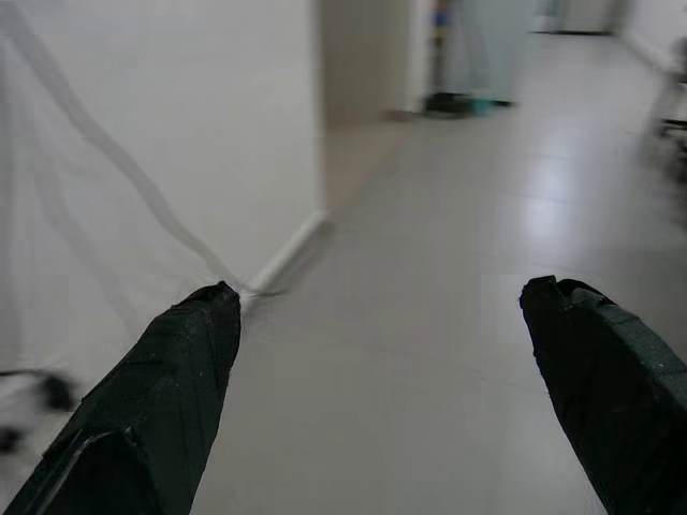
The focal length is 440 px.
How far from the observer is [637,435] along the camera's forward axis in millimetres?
68

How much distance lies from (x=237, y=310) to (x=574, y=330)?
7.3 cm

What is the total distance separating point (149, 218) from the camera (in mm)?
720

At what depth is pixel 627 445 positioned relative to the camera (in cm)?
7.0

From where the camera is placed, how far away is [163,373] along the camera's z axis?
69 mm

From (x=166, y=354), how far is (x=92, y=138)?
62.5 centimetres

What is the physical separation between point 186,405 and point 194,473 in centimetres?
1.4

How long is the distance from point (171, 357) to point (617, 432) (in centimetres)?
7.4

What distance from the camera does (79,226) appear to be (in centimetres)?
60.2

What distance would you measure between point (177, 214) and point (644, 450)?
797 mm

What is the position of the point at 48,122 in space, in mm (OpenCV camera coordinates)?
(-354, -154, 532)

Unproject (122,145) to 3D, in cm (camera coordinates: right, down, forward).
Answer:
(-31.9, -15.3, 63.9)

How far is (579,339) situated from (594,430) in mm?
16

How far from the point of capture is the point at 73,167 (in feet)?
1.886

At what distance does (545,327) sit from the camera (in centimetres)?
9.3

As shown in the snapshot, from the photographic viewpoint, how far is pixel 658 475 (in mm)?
65

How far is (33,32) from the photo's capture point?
1.627 feet

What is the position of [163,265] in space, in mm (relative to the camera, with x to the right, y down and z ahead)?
(-314, 25, 774)
